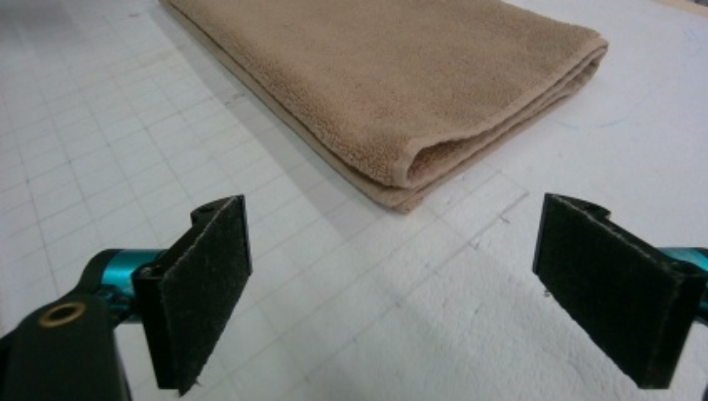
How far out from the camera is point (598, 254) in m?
0.079

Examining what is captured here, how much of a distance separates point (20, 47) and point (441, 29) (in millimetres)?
360

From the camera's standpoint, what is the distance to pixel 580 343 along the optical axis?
0.143 metres

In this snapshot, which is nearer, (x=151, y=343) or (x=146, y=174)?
(x=151, y=343)

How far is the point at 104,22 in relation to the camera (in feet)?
1.113

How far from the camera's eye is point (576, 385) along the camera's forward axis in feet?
0.437

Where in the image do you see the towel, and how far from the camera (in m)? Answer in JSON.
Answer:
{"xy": [393, 76], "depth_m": 0.224}

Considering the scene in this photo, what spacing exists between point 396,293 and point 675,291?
0.107 m

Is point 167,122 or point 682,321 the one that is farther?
point 167,122

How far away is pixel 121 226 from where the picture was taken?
0.191m

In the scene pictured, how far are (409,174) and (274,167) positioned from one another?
0.081 m

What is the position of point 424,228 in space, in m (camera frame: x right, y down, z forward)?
(0.036, 0.014, 0.180)

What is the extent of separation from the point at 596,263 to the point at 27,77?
39.1 cm

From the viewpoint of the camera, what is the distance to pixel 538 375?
0.446 feet

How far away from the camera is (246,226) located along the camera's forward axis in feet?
0.329

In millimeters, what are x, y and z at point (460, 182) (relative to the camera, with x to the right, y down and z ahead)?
(58, -9, 198)

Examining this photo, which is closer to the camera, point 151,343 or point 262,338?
point 151,343

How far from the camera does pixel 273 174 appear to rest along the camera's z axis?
0.207m
